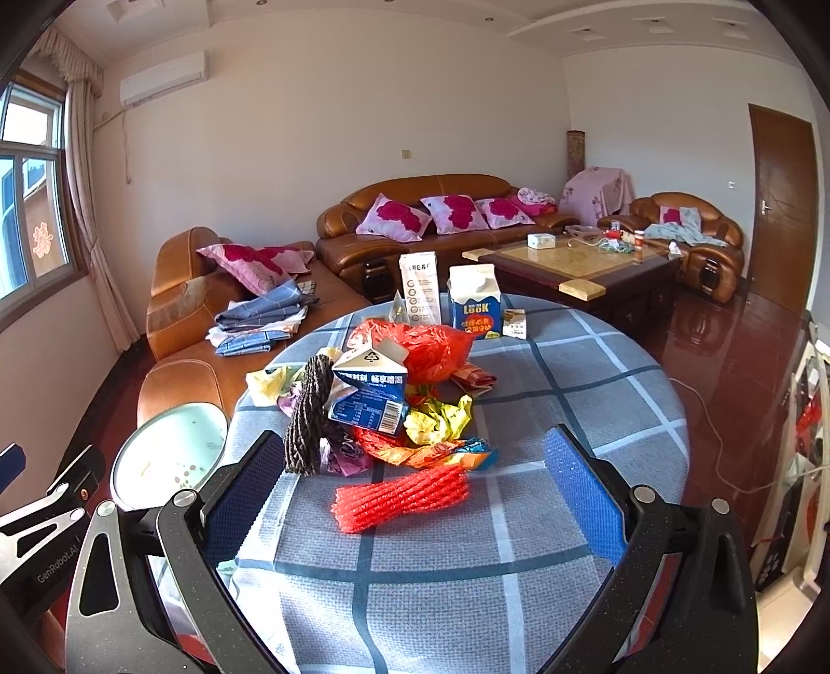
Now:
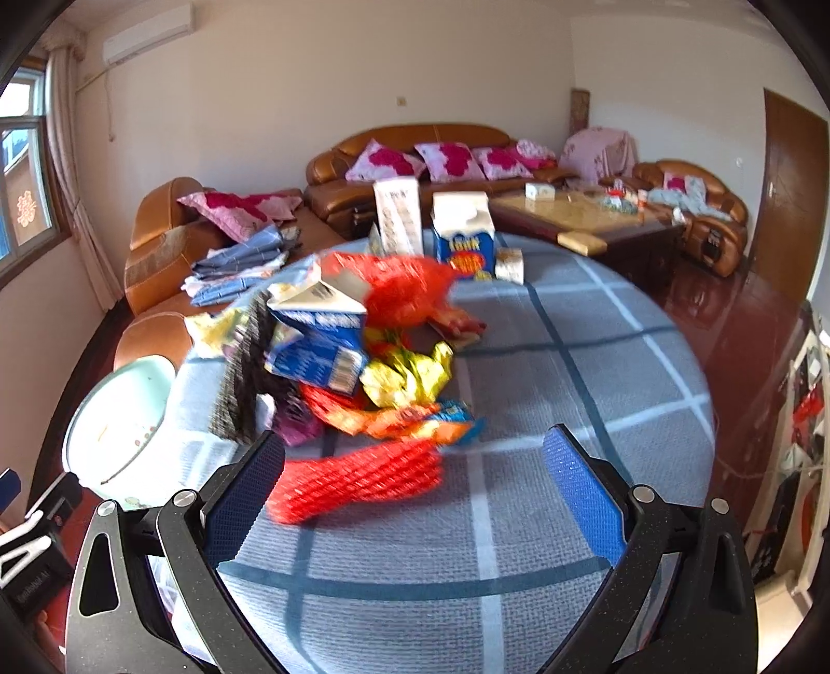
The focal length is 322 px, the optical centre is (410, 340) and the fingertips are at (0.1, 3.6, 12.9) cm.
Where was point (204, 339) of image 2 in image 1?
[262, 391]
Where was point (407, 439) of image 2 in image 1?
[440, 467]
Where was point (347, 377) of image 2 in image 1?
[393, 422]
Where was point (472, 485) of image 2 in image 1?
[491, 498]
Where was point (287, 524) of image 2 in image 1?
[350, 534]
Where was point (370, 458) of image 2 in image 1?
[416, 480]
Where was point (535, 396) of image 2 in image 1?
[537, 431]
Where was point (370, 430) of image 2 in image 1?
[412, 461]
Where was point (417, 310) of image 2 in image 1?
[443, 369]
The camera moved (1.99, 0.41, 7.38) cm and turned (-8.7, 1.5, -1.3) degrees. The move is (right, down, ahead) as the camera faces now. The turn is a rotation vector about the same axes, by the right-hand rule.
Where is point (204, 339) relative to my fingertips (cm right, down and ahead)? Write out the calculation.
Match in image 1: (262, 391)
Lens distortion: too large to triangulate
Depth: about 26.2 cm
Right of the camera: about -19.8 cm
Down from the camera: about -0.1 cm
From the fingertips = (right, down, depth) - fingertips = (-19.8, -0.1, 26.2) - (0.1, 3.6, 12.9) = (-19.9, -3.7, 13.3) cm
Between the fingers? no
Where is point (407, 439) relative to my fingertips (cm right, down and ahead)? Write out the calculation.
Match in image 1: (440, 467)
Lens distortion: too large to triangulate
Depth: about 19.4 cm
Right of the camera: about -0.2 cm
Down from the camera: about 6.2 cm
From the fingertips = (right, down, depth) - fingertips = (-0.2, 6.2, 19.4) - (0.1, 3.6, 12.9) = (-0.3, 2.6, 6.5) cm
Between the fingers? no
